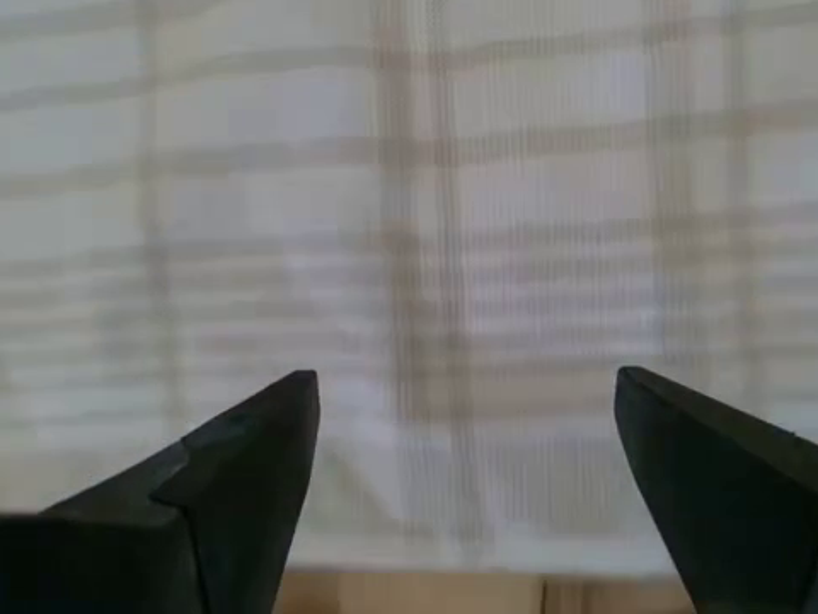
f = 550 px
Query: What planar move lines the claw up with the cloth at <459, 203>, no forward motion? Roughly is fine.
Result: Left 0 cm, up 3 cm.
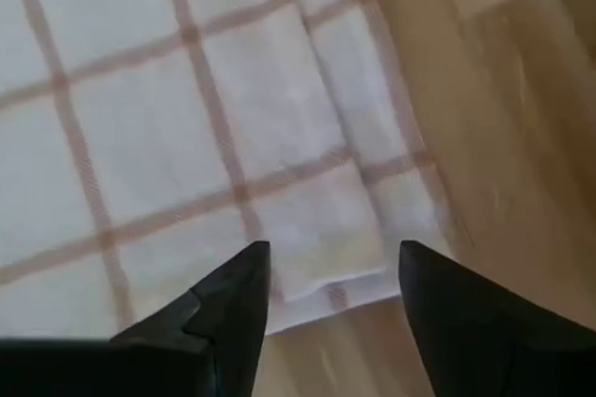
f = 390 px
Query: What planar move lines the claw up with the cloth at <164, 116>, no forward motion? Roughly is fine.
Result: Left 7 cm, up 3 cm.
